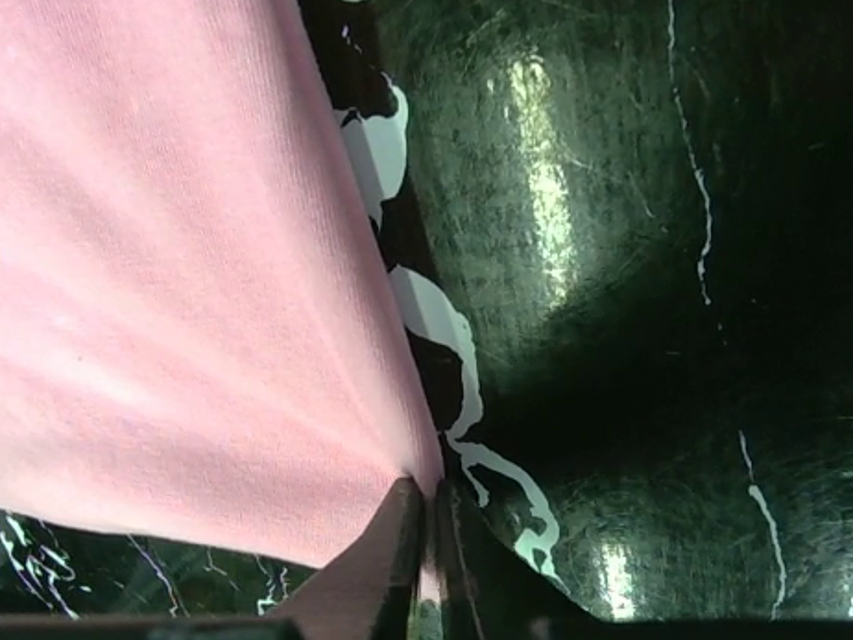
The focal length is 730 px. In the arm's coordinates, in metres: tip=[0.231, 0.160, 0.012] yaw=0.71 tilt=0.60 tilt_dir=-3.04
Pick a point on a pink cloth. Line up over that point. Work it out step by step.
Pink cloth: pixel (120, 321)
Where the gripper would land: (429, 498)
Error right in the image ~ -0.074 m
Error up in the image ~ 0.028 m
Image right, in the arm's axes = (cos(yaw), sin(yaw)) = (cos(0.71), sin(0.71)) = (0.758, 0.652)
Image up, in the arm's axes = (-sin(yaw), cos(yaw)) = (-0.652, 0.758)
Move = error right * image right + error up * image up = -0.074 * (0.758, 0.652) + 0.028 * (-0.652, 0.758) = (-0.074, -0.027) m
Target = tip + move = (0.231, 0.160) + (-0.074, -0.027) = (0.157, 0.133) m
Distance to move = sqrt((-0.074)**2 + (-0.027)**2) = 0.079 m
Lined up already (within 0.02 m)? 0.079 >= 0.02, so no
